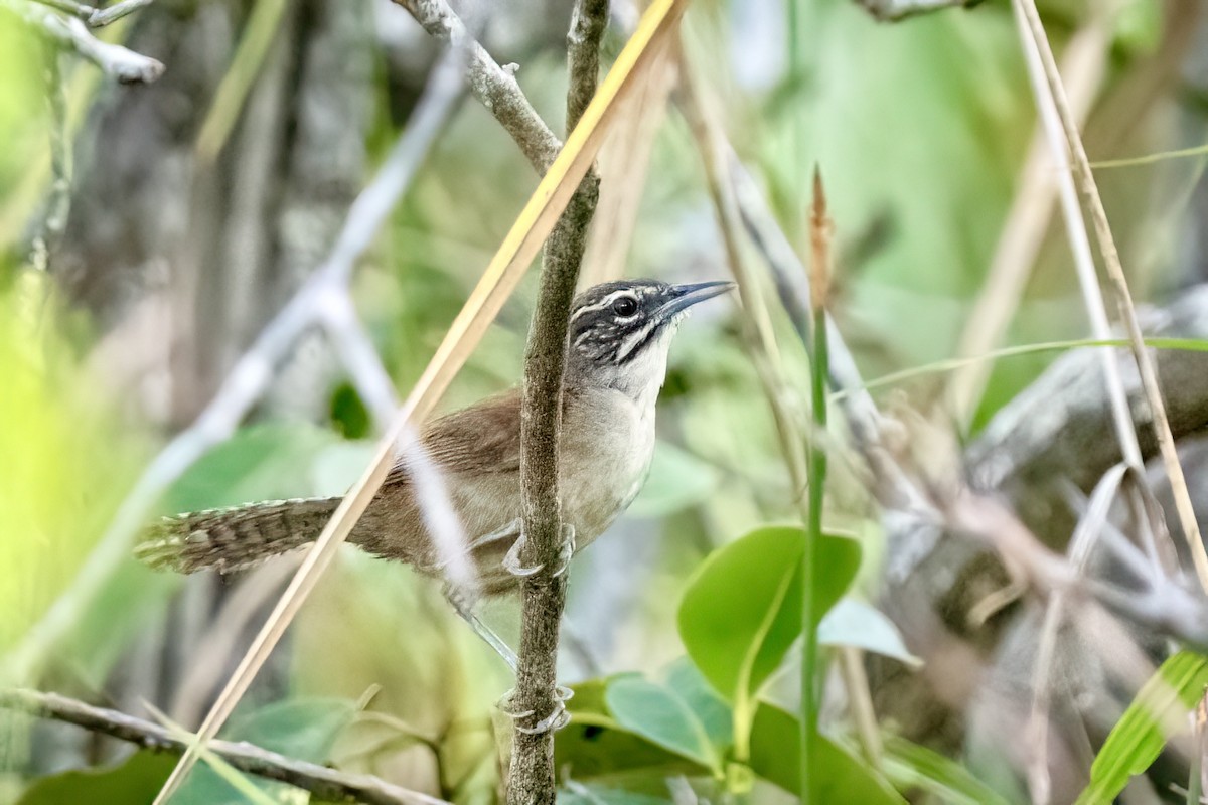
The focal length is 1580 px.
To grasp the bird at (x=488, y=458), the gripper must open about 0.04 metres.
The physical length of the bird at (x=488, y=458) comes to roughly 0.16 metres.
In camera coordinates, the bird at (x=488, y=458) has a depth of 0.39 metres.
